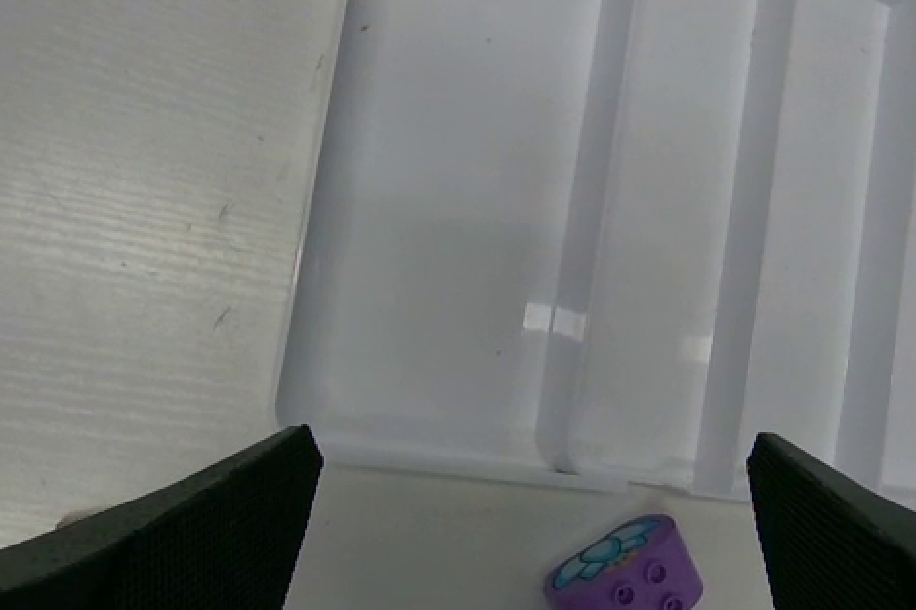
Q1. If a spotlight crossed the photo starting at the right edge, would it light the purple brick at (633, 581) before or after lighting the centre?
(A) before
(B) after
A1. A

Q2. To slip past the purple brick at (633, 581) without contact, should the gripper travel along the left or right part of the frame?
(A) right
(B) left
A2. B

